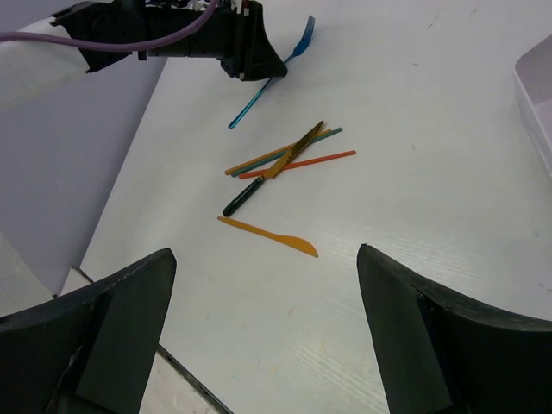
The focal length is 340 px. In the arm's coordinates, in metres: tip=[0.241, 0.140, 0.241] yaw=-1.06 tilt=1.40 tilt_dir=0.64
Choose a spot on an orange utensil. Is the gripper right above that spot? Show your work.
Orange utensil: at (297, 243)
Going straight down, the gripper lands at: (421, 320)
Gap right in the picture ≈ -0.125 m
Gap up in the picture ≈ 0.103 m
Picture right, in the arm's axes = (cos(yaw), sin(yaw)) = (cos(-1.06), sin(-1.06)) = (0.489, -0.872)
Picture up, in the arm's axes = (-sin(yaw), cos(yaw)) = (0.872, 0.489)
Move = gap right · picture right + gap up · picture up = -0.125 · (0.489, -0.872) + 0.103 · (0.872, 0.489) = (0.029, 0.159) m
New position = tip + move = (0.241, 0.140) + (0.029, 0.159) = (0.270, 0.299) m
Length of the move = √(0.029² + 0.159²) = 0.162 m
Lined up (within 0.02 m)? 0.162 ≥ 0.02, so no
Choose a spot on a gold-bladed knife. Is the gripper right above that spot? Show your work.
Gold-bladed knife: at (304, 142)
Going straight down, the gripper lands at: (421, 320)
Gap right in the picture ≈ -0.099 m
Gap up in the picture ≈ 0.233 m
Picture right, in the arm's axes = (cos(yaw), sin(yaw)) = (cos(-1.06), sin(-1.06)) = (0.489, -0.872)
Picture up, in the arm's axes = (-sin(yaw), cos(yaw)) = (0.872, 0.489)
Move = gap right · picture right + gap up · picture up = -0.099 · (0.489, -0.872) + 0.233 · (0.872, 0.489) = (0.155, 0.200) m
New position = tip + move = (0.241, 0.140) + (0.155, 0.200) = (0.396, 0.340) m
Length of the move = √(0.155² + 0.200²) = 0.253 m
Lined up (within 0.02 m)? 0.253 ≥ 0.02, so no
